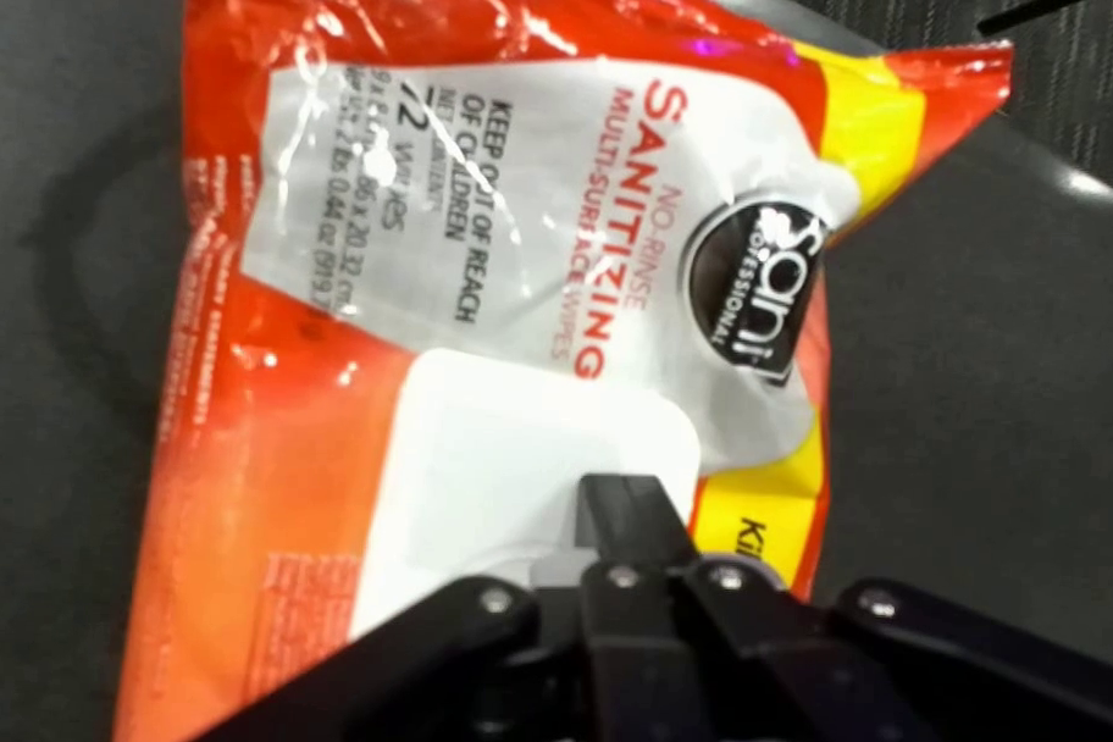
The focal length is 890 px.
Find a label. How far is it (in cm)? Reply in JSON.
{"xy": [509, 215], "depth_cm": 15.6}
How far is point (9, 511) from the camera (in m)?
0.187
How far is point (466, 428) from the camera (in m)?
0.158
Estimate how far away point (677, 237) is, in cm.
15.5
